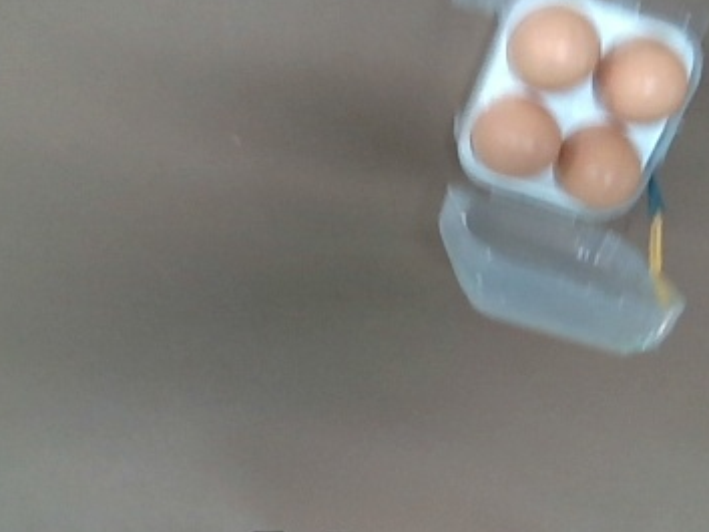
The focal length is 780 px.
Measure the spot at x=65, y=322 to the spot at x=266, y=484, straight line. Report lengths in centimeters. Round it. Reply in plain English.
Straight line: 18 cm.
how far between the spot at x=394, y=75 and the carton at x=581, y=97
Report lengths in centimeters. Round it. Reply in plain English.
That's roughly 10 cm.
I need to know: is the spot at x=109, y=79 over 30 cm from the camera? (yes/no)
yes
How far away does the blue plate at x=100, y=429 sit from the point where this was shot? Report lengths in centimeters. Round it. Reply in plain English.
This photo doesn't show any blue plate.
